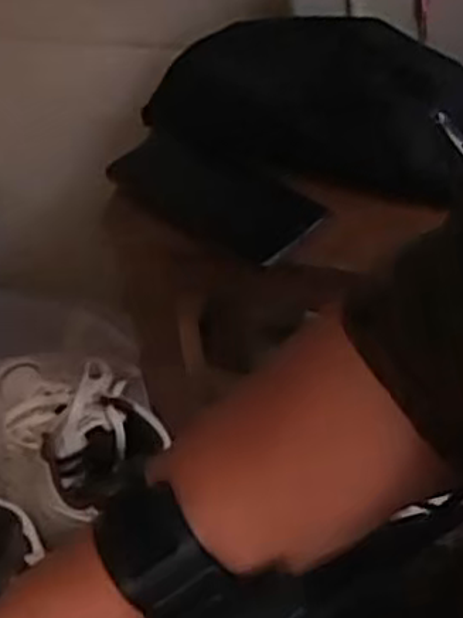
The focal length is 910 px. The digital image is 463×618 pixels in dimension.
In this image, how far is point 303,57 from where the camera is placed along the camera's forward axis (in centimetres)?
68.9

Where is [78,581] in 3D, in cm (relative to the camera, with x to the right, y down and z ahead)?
(-5.9, 10.5, 36.6)

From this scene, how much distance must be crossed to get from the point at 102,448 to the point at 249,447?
17.00 inches

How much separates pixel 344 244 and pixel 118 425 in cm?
27.3

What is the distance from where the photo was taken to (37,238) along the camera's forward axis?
44.75 inches

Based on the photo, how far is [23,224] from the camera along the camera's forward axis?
1116mm

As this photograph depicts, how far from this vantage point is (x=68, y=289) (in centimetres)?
119.9

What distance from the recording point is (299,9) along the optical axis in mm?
715

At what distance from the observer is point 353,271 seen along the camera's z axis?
2.057ft

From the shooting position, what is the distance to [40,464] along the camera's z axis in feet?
2.441

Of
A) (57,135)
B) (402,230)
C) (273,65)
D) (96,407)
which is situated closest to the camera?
(402,230)

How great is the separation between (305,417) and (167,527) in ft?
0.229

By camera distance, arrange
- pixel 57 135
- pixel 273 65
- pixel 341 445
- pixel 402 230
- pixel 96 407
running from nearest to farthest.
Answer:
1. pixel 341 445
2. pixel 402 230
3. pixel 273 65
4. pixel 96 407
5. pixel 57 135

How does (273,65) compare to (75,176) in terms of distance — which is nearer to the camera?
(273,65)

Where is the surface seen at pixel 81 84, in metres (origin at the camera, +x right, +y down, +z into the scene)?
(-0.159, -0.239, 0.964)

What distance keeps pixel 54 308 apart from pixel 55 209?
15.8 cm

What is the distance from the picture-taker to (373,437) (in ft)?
1.176

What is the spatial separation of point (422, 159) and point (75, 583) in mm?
402

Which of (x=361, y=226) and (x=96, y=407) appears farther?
(x=96, y=407)

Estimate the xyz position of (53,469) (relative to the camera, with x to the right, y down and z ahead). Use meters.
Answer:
(-0.141, 0.127, 0.746)

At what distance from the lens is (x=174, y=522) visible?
1.219 ft

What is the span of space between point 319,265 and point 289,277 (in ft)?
0.073

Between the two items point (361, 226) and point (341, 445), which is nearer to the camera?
point (341, 445)
